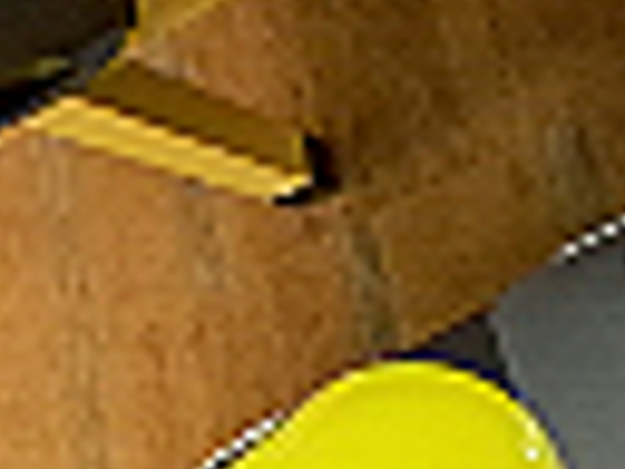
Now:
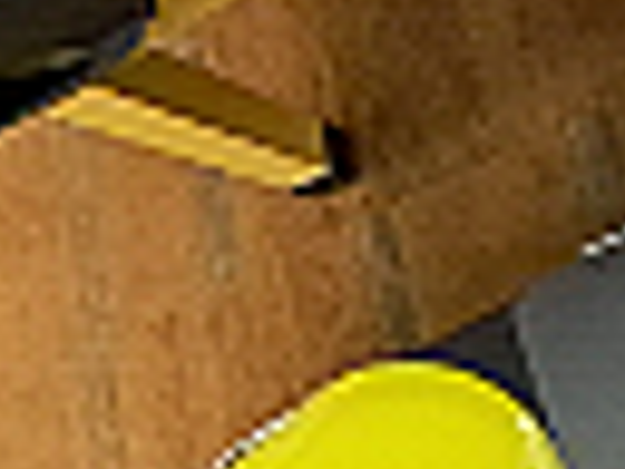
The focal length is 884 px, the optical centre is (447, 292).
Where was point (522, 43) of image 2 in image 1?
[498, 54]
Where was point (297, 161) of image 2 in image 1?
[277, 170]
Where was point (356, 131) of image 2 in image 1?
[336, 142]
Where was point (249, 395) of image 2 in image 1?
[229, 405]
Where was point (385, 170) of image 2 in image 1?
[366, 180]
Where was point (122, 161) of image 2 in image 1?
[102, 172]
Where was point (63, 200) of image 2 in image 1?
[45, 212]
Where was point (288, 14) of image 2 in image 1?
[266, 26]
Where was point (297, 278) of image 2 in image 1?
[278, 287]
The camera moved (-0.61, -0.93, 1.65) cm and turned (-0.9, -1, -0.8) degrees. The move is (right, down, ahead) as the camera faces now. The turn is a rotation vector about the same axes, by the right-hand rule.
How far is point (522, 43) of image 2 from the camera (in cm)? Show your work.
Same point in image 1: (498, 54)
Lens distortion: small
Corrected for the turn = (498, 54) rotated by (0.9, 1, 0.8) degrees = (517, 40)
Parallax in x = 517 − 522 = -5 px, too small to triangulate
Depth by eye ≈ 110.0 cm
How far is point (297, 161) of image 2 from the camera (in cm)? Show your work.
Same point in image 1: (277, 170)
Lens distortion: small
Corrected for the turn = (277, 170) rotated by (0.9, 1, 0.8) degrees = (294, 154)
Parallax in y = 154 − 161 = -7 px, too small to triangulate
Depth by eye ≈ 111.8 cm
